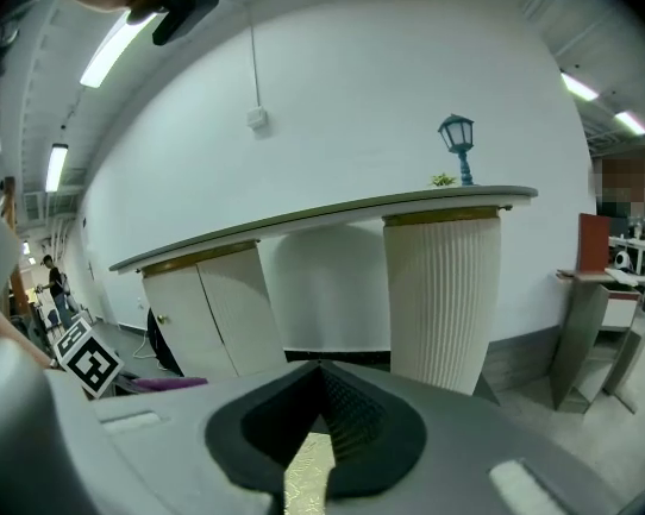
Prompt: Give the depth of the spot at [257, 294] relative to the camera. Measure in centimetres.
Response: I'd say 52.3 cm.

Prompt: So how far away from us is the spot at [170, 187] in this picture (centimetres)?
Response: Depth: 92.5 cm.

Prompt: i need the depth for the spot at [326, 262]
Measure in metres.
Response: I'd say 0.804 m.

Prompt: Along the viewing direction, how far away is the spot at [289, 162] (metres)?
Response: Depth: 0.757 m.

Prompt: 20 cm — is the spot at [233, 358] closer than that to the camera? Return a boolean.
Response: False

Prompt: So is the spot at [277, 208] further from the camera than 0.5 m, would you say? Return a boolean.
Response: True

